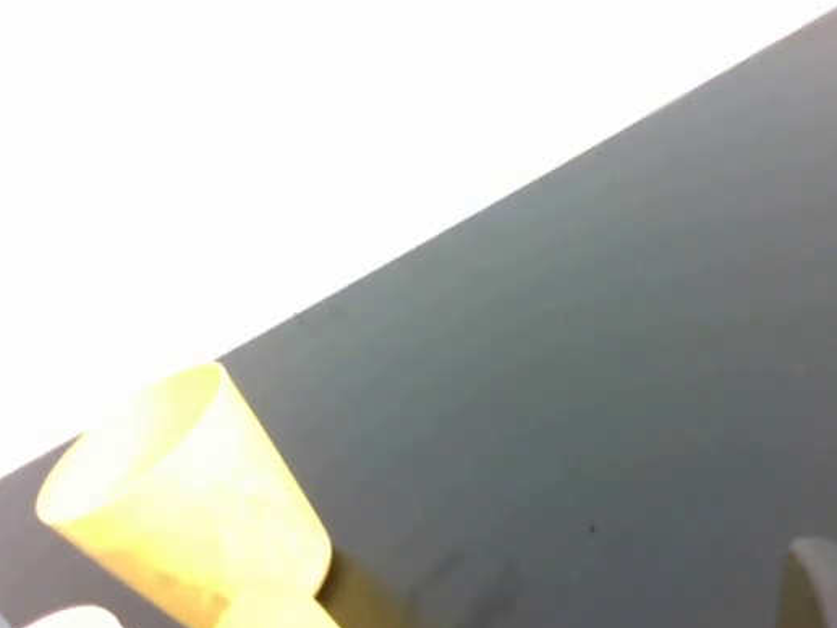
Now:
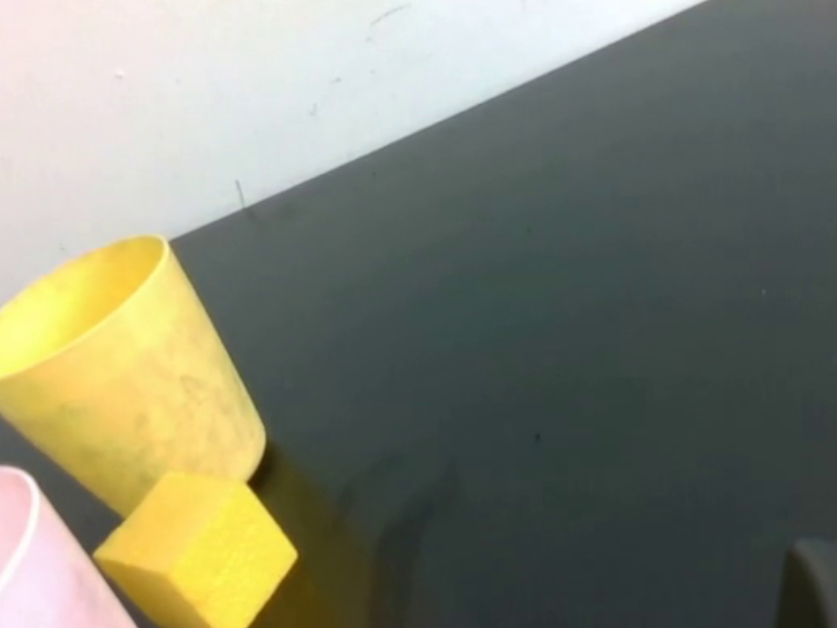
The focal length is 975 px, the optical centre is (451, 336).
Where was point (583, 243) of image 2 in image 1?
[620, 326]
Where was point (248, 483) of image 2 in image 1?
[316, 597]
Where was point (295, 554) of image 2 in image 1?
out of view
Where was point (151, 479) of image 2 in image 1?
[225, 600]
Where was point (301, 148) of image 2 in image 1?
[344, 253]
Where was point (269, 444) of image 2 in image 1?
[335, 551]
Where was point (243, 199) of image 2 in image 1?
[293, 307]
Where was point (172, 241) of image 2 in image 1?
[229, 355]
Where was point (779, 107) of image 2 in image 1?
[800, 174]
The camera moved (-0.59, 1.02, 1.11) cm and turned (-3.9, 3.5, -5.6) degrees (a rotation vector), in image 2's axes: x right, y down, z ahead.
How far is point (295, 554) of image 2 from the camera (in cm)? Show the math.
In image 1: out of view, so can't triangulate
Depth by eye ≈ 28.2 cm
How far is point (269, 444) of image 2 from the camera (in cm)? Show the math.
In image 1: (335, 551)
Lens distortion: small
Without the rotation = (335, 551) rotated by (3.9, -3.5, 5.6) degrees = (259, 469)
Shift in y = 469 - 444 = 25 px
Pixels from centre = 469 - 336 = 133 px
Depth = (focal length · move down - pixels from centre · move ahead) / shift = (975 · 1.02 - 133 · 1.11) / 25 = (994.5 - 147.63) / 25 = 846.87 / 25 = 33.9 cm
